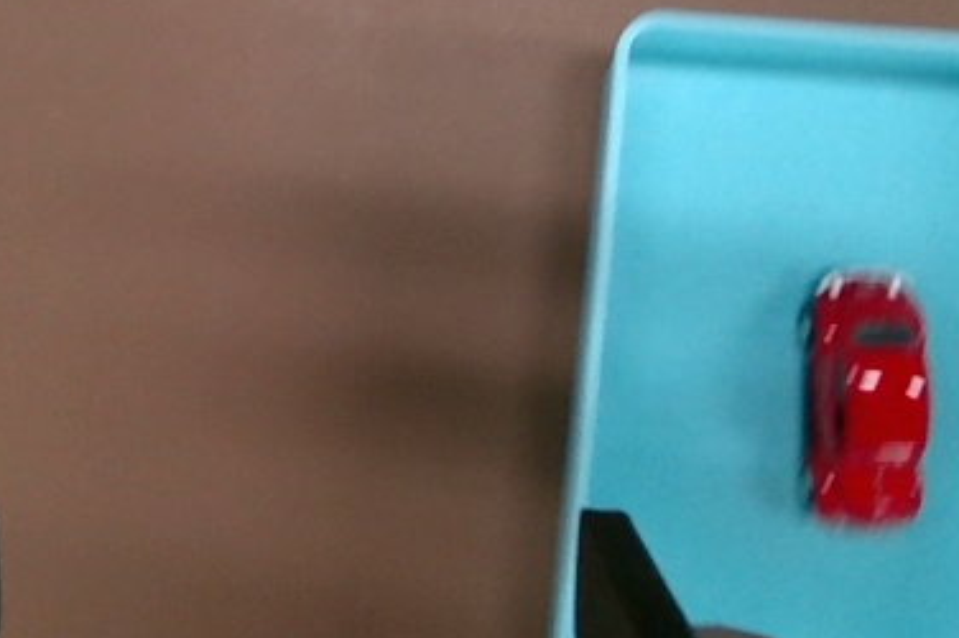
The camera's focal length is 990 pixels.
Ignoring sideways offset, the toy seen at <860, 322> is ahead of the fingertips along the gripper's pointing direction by 0.241 meters.
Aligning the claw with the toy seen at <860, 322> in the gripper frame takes 0.221 meters right and 0.030 meters down.
